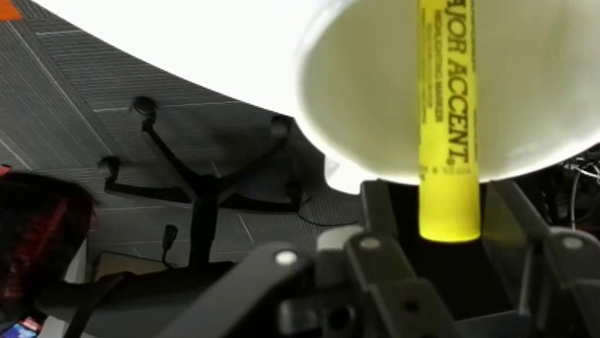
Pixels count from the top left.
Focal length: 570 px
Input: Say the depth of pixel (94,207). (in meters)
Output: 2.07 meters.
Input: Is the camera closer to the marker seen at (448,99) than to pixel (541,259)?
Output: No.
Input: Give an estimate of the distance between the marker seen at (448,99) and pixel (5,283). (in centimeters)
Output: 184 centimeters.
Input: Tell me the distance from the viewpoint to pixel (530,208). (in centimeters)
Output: 14 centimeters.
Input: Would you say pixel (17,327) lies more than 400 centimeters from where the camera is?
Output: No.
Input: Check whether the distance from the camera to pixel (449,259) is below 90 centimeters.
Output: No.
